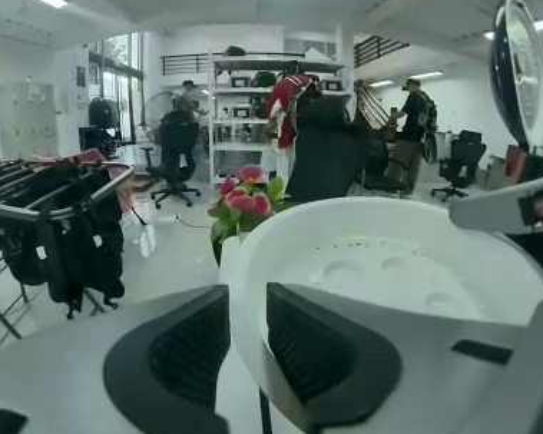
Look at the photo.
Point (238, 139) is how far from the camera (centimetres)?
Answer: 312.1 centimetres.
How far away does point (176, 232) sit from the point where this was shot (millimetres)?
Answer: 1933 millimetres.
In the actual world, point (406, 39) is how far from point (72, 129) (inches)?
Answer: 245.6 inches.
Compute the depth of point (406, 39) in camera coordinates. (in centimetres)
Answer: 274.5 centimetres.
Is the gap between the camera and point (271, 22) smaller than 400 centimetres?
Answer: Yes.
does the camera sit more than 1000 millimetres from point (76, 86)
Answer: Yes.
